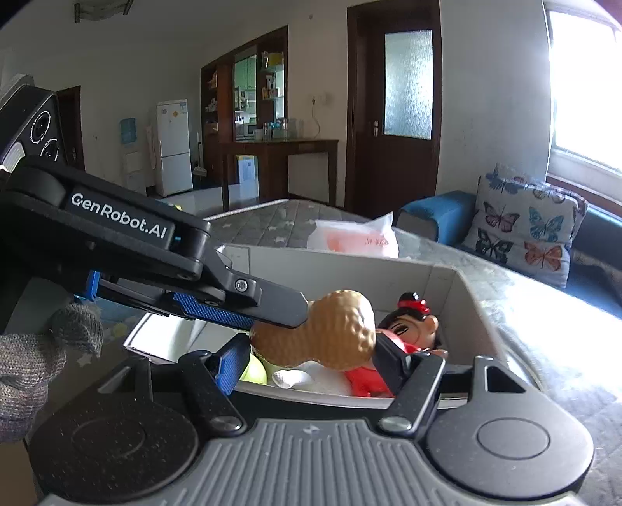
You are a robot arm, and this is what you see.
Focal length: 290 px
Input: Estimate the camera's range to the spot at pixel (157, 50). Reply in plain English.
Output: As far as I can tell, the spot at pixel (157, 50) is 10.1 ft from the camera.
Input: The spot at pixel (351, 410) is how far from the spot at pixel (446, 113)? Reply in plain English.
Output: Taking depth into account, the spot at pixel (446, 113) and the spot at pixel (351, 410) are 6.8 ft apart.
Input: how far apart the spot at pixel (199, 76) and the spot at pixel (89, 355)
Reply in plain English.
Output: The spot at pixel (199, 76) and the spot at pixel (89, 355) sit about 16.6 ft from each other.
Input: How far away does the spot at pixel (351, 410) sit from the point where this was shot? Reply in plain English.
Output: The z-distance from the camera to the spot at pixel (351, 410) is 0.5 ft.
Input: Is the spot at pixel (89, 355) nearer the camera than the spot at pixel (199, 76), or is it the reverse? Reply in plain English.
Output: Of the spot at pixel (199, 76) and the spot at pixel (89, 355), the one nearer the lens is the spot at pixel (89, 355).
Input: Need the farther of the spot at pixel (508, 74) and the spot at pixel (446, 113) from the camera. Reply in plain English.
Output: Of the spot at pixel (508, 74) and the spot at pixel (446, 113), the more remote from the camera is the spot at pixel (446, 113).
